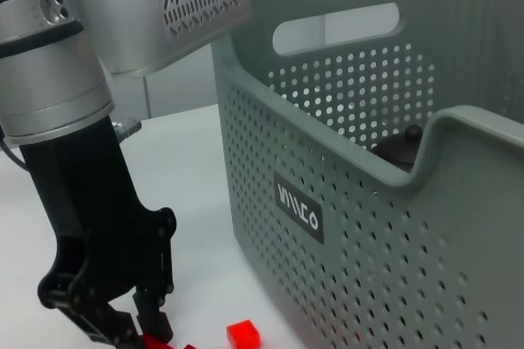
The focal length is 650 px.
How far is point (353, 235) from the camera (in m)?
0.290
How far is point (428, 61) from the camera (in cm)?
52.9
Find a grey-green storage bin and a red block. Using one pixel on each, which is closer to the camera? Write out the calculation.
Grey-green storage bin: pixel (419, 279), depth ≈ 25.3 cm
Red block: pixel (245, 337), depth ≈ 39.2 cm
Comparison: 25.3 < 39.2
Closer: grey-green storage bin
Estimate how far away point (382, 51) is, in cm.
51.6
